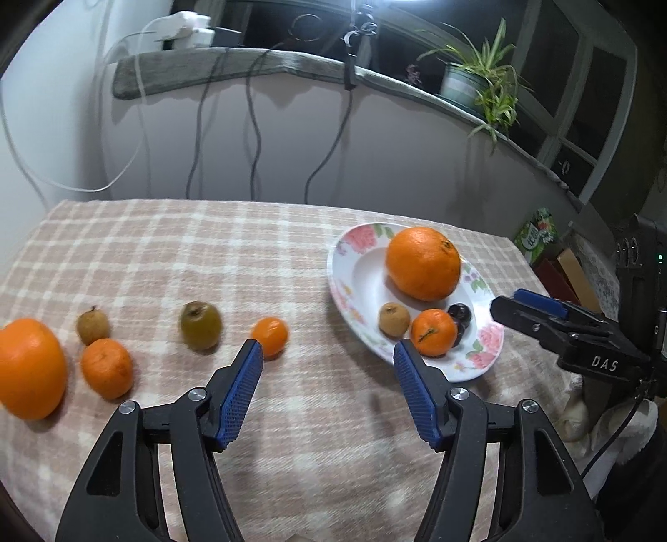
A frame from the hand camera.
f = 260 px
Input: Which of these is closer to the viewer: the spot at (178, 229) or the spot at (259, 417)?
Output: the spot at (259, 417)
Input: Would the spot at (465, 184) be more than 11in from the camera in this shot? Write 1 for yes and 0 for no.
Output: 1
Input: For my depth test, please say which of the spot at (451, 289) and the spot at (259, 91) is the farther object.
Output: the spot at (259, 91)
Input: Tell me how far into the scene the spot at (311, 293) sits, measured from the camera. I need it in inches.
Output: roughly 8.6in
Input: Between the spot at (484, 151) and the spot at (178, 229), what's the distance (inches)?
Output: roughly 24.9in
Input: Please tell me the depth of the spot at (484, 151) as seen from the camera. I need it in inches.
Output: roughly 18.7in
